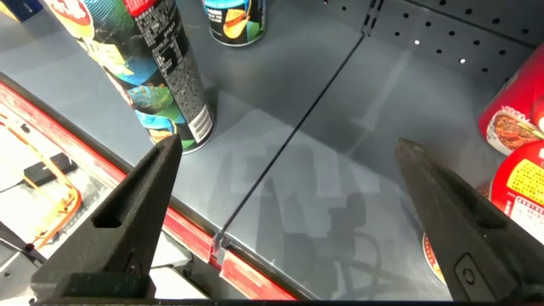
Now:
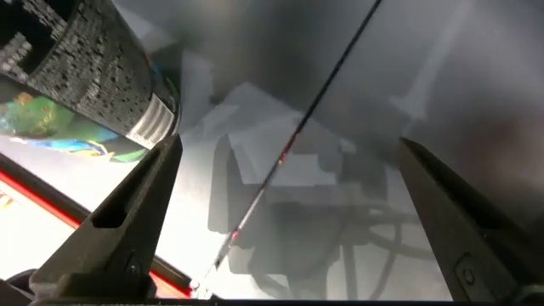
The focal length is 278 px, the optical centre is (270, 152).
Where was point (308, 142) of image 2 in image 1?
[297, 144]
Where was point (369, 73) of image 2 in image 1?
[337, 104]
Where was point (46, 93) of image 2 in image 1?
[168, 85]
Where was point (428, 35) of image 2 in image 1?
[377, 81]
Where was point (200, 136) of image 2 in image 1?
[224, 140]
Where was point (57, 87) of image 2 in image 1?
[172, 84]
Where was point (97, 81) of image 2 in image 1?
[185, 86]
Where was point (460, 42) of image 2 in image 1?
[398, 86]
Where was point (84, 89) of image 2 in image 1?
[180, 88]
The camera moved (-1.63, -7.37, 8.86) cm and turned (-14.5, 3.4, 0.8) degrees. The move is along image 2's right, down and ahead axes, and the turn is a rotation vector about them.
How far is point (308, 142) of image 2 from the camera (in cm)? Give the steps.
Match in image 1: (297, 144)
Lens distortion: small
Without the rotation = (297, 144) rotated by (14.5, -3.4, -0.8) degrees = (280, 71)
Parallax in y = 71 − 142 = -71 px
Pixels from centre = 71 − 152 = -81 px
Depth = (focal length × move down − pixels from centre × move ahead) ÷ parallax = (278 × (-7.37) − (-81) × 8.86) ÷ (-71) = (-2048.86 − (-717.66)) ÷ (-71) = -1331.2 ÷ (-71) = 18.7 cm
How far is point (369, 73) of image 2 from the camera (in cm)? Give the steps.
Match in image 1: (337, 104)
Lens distortion: small
Without the rotation = (337, 104) rotated by (14.5, -3.4, -0.8) degrees = (323, 27)
Parallax in x = 323 − 369 = -46 px
Pixels from centre = 323 − 270 = 53 px
Depth = (focal length × move right − pixels from centre × move ahead) ÷ parallax = (278 × (-1.63) − 53 × 8.86) ÷ (-46) = (-453.14 − 469.58) ÷ (-46) = -922.72 ÷ (-46) = 20.1 cm
